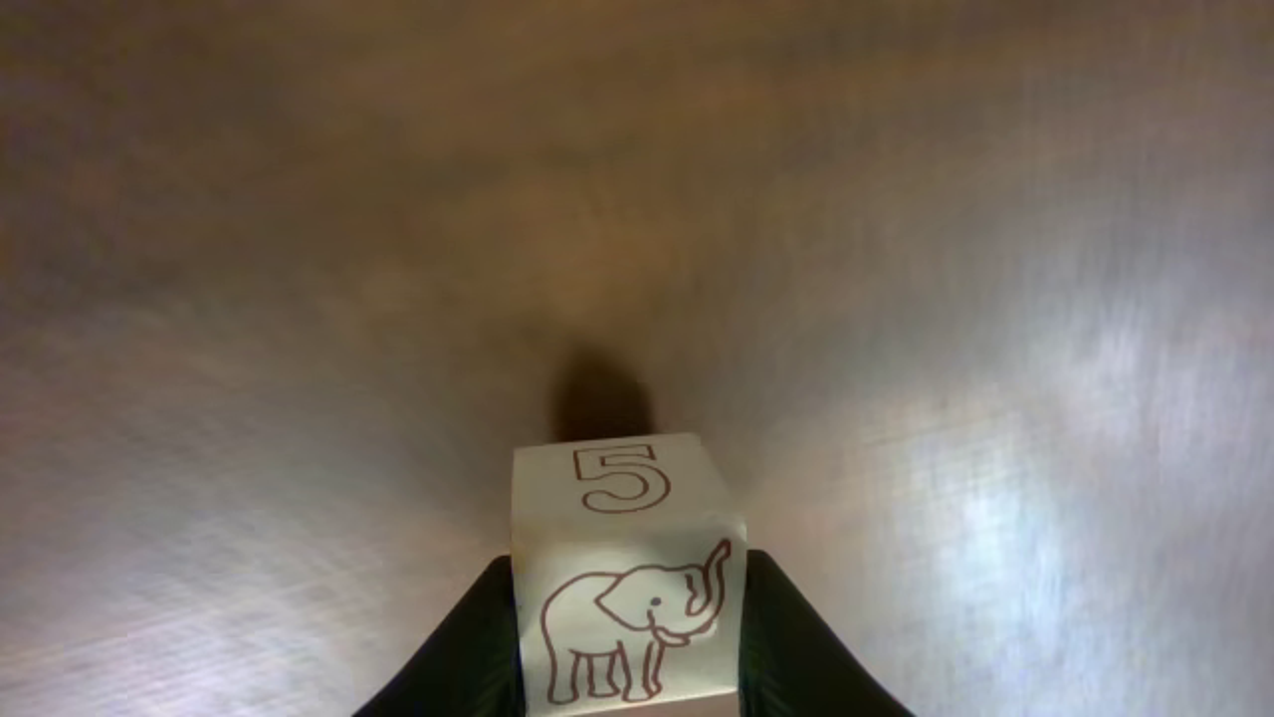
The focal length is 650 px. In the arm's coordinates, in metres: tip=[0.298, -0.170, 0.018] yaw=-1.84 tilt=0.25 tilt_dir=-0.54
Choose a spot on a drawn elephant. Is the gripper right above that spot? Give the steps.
Drawn elephant: at (630, 614)
Spot straight below the gripper: (633, 588)
Error right in the picture ≈ -0.001 m
Error up in the picture ≈ 0.001 m
Picture right, in the arm's axes = (cos(yaw), sin(yaw)) = (cos(-1.84), sin(-1.84)) = (-0.266, -0.964)
Picture up, in the arm's axes = (-sin(yaw), cos(yaw)) = (0.964, -0.266)
Move = error right × picture right + error up × picture up = -0.001 × (-0.266, -0.964) + 0.001 × (0.964, -0.266) = (0.001, 0.001) m
Target = tip + move = (0.298, -0.170) + (0.001, 0.001) = (0.299, -0.169) m
Distance to move = √(0.001² + 0.001²) = 0.001 m
Lined up (within 0.02 m)? 0.001 < 0.02, so yes
